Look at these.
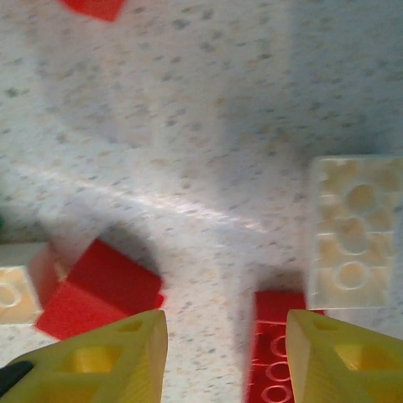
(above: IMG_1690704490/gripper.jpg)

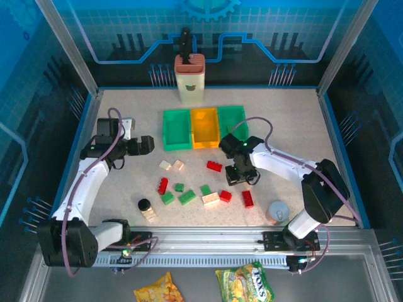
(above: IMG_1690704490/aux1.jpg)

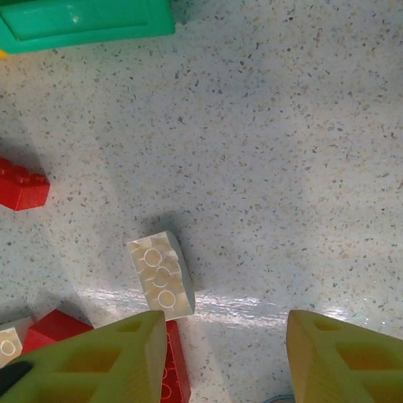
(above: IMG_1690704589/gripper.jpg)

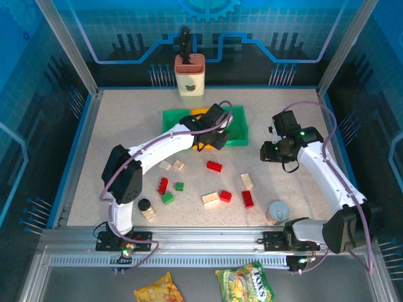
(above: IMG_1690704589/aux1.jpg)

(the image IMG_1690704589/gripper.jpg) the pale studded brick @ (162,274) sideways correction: Left: 0.04m.
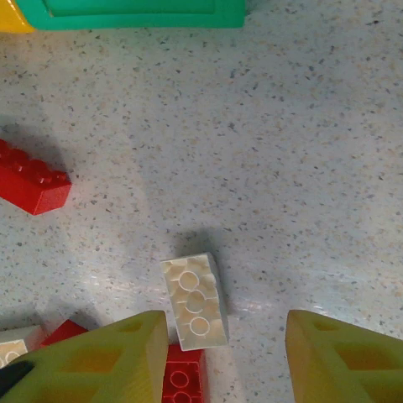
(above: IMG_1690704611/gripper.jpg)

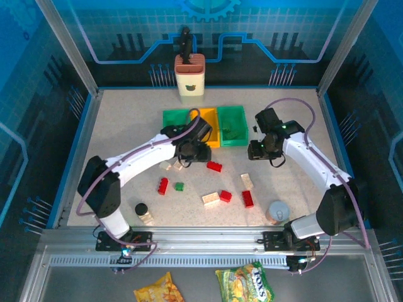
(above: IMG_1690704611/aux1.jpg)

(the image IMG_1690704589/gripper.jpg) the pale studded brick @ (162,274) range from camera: 0.24m.
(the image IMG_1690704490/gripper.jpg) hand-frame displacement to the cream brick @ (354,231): Right: 0.05m, up: 0.01m and forward: 0.04m.
